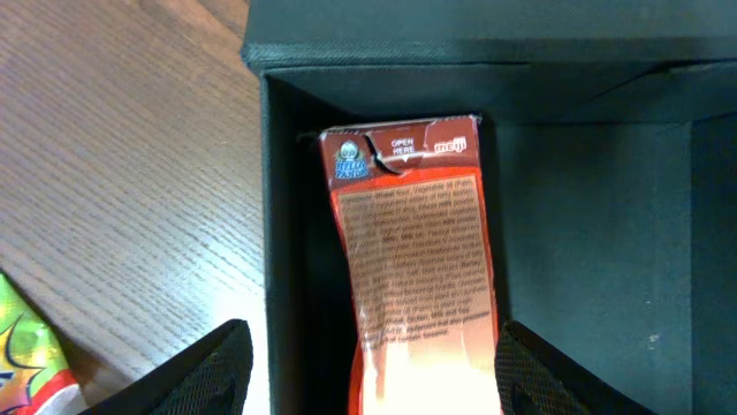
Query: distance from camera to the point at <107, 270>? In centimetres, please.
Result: 18.0 cm
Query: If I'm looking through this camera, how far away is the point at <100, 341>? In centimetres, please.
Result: 18.1 cm
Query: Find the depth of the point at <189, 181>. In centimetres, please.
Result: 18.0 cm
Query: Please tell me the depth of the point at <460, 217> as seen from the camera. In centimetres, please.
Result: 13.8 cm
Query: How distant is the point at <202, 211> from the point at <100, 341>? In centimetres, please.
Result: 8.1 cm
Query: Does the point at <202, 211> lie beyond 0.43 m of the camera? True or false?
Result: False
